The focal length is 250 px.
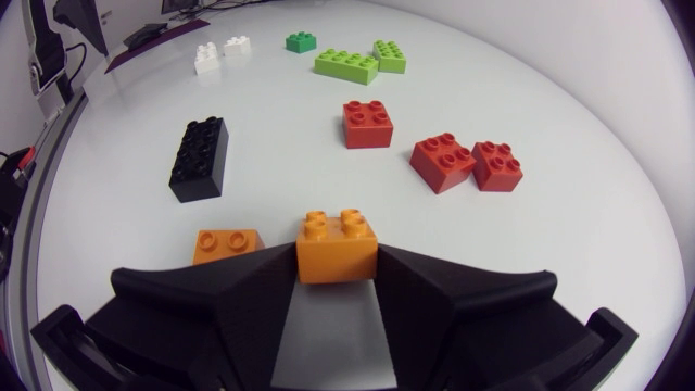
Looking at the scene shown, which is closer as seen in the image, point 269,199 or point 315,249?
point 315,249

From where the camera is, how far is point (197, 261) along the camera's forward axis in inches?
3.80

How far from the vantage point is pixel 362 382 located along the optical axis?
0.266 feet

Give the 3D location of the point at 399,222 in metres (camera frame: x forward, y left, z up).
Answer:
(0.137, -0.035, -0.022)

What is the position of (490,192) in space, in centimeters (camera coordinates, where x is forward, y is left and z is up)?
(15.2, -10.8, -0.7)

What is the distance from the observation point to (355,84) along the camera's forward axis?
0.243 m

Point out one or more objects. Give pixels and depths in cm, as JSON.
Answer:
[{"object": "orange brick", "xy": [338, 247], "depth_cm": 9.2}]

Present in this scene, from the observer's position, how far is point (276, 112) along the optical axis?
0.206 metres

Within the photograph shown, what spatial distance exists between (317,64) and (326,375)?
26.9 cm

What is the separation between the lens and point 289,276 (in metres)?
0.089

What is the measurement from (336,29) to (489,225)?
420 millimetres

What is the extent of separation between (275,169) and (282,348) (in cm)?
11.0

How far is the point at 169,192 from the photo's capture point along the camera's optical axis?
5.72 inches

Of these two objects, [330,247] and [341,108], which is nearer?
[330,247]

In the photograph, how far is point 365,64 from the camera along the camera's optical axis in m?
0.228

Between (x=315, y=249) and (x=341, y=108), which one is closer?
(x=315, y=249)

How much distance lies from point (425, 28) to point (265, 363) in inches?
24.05

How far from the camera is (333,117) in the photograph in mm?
201
